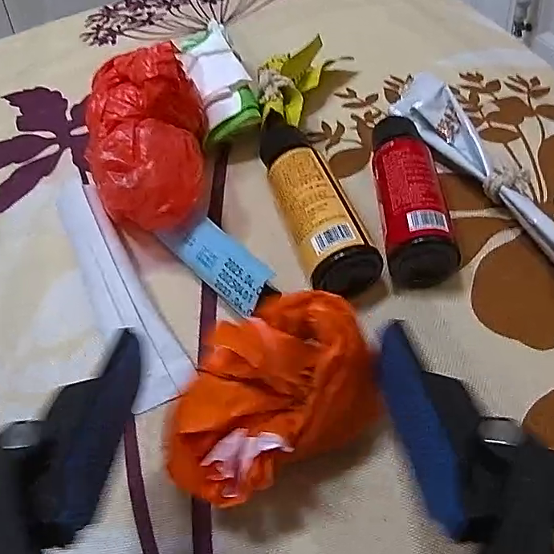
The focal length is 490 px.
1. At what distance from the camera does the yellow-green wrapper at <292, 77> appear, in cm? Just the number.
22.9
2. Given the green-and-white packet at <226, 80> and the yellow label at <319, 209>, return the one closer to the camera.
yellow label
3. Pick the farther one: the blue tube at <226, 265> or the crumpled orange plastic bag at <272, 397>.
blue tube
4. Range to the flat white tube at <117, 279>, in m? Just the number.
0.165
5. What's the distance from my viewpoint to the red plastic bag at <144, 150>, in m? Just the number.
0.168
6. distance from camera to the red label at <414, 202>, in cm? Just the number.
15.3
